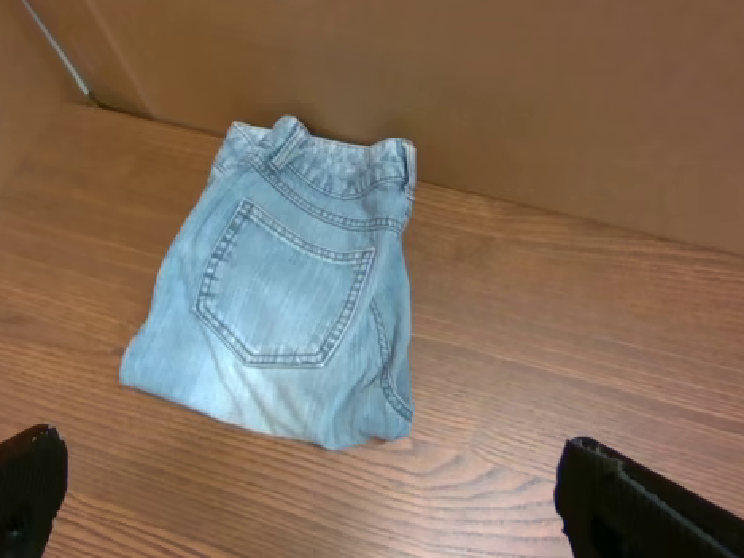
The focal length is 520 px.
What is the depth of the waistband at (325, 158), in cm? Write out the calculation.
Physical span ~ 14.2 cm
Edges: (257, 145), (415, 177)
Apparent span = sqrt((415 - 257)**2 + (177 - 145)**2) = 161 px
Distance = focal length * physical span / apparent span = 520 * 14.2 / 161 = 45.9 cm
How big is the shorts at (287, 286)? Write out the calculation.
Physical span ~ 27.1 cm
Edges: (258, 431), (318, 139)
Apparent span = sqrt((318 - 258)**2 + (431 - 139)**2) = 298 px
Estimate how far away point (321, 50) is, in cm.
40.8
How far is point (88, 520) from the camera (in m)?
0.402
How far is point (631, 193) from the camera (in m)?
0.447
